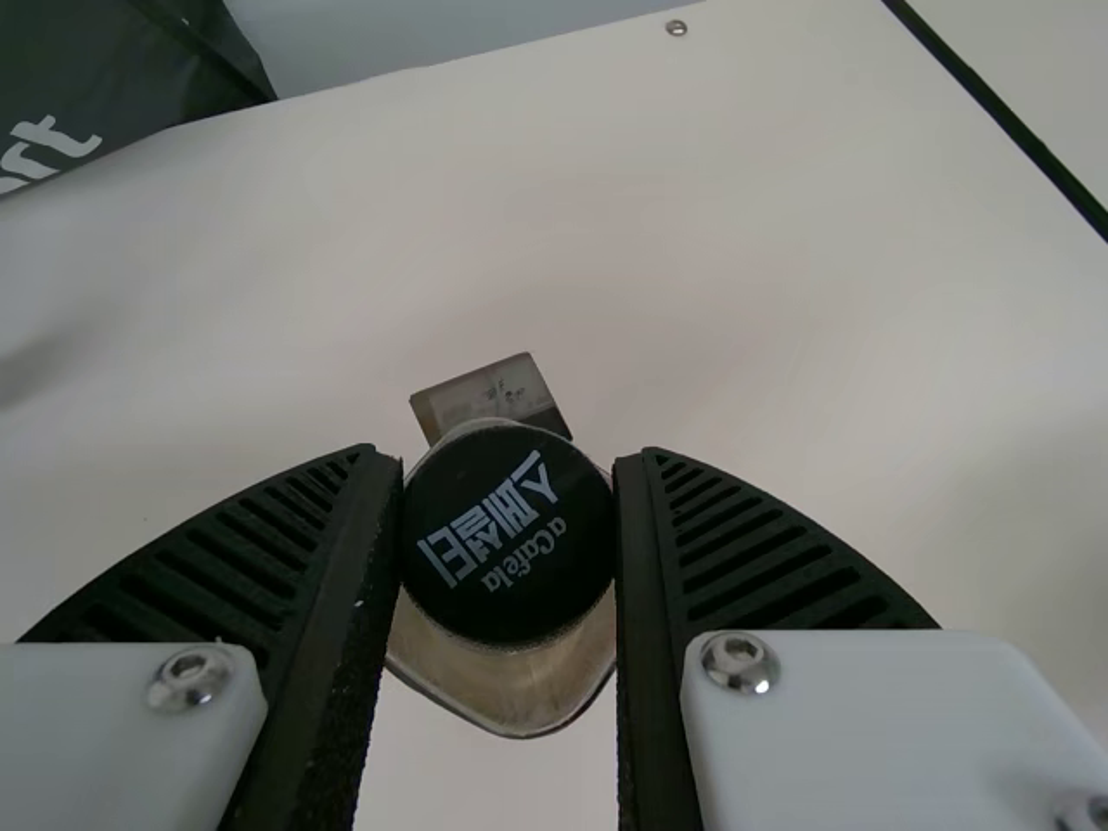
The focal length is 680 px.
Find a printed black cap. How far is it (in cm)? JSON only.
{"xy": [509, 511], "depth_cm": 11.4}
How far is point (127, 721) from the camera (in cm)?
6.1
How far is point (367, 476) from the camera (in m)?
0.115
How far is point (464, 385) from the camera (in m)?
0.319
